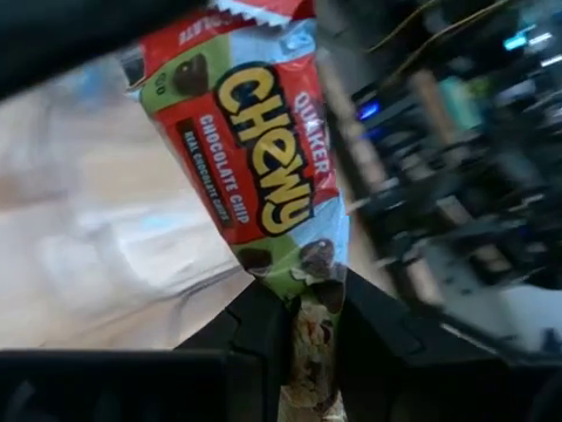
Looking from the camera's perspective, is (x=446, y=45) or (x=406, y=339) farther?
(x=446, y=45)

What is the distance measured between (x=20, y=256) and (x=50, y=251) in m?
0.02

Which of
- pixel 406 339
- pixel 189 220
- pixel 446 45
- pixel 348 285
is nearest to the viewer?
pixel 406 339

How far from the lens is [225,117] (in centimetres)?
7.4

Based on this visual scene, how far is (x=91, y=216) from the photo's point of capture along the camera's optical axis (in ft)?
1.01

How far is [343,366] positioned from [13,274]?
0.25 meters

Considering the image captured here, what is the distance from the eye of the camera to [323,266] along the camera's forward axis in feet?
0.27

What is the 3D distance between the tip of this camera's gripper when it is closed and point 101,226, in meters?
0.25

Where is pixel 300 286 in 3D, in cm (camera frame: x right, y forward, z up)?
(0.4, 8.2, -1.6)

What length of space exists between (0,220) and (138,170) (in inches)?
5.06

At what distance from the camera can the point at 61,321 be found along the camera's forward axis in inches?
10.14

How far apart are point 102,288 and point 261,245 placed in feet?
0.83

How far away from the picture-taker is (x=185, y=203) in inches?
15.30

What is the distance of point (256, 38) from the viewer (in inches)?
2.78

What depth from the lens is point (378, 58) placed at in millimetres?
4138

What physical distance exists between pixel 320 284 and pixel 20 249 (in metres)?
0.26

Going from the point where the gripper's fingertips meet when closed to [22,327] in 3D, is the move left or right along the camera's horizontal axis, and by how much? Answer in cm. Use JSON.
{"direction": "left", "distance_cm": 17.5}

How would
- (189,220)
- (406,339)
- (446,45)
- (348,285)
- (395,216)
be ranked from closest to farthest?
(406,339), (348,285), (189,220), (395,216), (446,45)

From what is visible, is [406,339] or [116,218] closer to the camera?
[406,339]

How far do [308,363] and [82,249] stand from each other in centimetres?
26.3

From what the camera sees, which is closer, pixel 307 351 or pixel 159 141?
pixel 307 351

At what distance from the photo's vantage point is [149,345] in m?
0.30

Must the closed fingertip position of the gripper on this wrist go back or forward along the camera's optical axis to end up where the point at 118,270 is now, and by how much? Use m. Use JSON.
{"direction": "forward", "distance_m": 0.197}

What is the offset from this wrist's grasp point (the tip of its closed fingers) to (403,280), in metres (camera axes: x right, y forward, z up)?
(0.208, 0.564, -0.103)

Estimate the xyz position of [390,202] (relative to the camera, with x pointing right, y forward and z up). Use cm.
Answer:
(19.4, 67.6, 1.5)

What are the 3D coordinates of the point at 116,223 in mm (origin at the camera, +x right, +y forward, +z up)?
(-141, 322, -11)

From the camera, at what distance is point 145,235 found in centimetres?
34.0
